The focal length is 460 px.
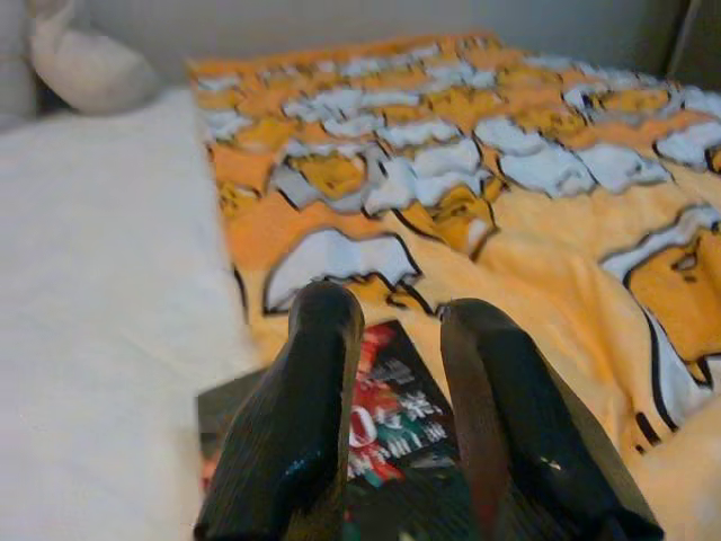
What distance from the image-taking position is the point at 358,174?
55.8 centimetres

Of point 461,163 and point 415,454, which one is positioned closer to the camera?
point 415,454

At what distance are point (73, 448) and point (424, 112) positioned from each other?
2.086 ft

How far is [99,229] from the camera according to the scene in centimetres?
52.2

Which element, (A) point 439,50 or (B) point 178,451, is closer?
(B) point 178,451

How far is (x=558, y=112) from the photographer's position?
68.5 cm

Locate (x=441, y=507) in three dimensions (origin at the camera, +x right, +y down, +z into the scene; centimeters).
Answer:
(3.7, 11.3, 21.7)

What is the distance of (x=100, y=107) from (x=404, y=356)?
877 mm

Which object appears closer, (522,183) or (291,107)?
(522,183)

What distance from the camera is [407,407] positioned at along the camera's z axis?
0.26m

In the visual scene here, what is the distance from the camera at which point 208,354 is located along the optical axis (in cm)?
35.2

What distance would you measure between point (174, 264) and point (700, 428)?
16.92 inches

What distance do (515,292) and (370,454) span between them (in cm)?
18.2

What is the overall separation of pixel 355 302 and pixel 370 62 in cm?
99.7

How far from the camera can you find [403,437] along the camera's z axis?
24.6 centimetres

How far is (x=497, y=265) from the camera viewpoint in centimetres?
38.7

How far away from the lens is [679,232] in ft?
1.31

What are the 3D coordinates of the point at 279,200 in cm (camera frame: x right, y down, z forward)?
(-9.2, -7.7, 50.2)

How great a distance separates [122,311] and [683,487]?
1.356 ft

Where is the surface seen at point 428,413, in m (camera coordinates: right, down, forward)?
(0.036, 0.080, 0.256)

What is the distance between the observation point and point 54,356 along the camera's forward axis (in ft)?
1.19

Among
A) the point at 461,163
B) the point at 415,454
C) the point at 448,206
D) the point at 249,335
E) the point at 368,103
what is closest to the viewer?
the point at 415,454

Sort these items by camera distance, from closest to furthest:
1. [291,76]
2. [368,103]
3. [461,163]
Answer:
[461,163] → [368,103] → [291,76]
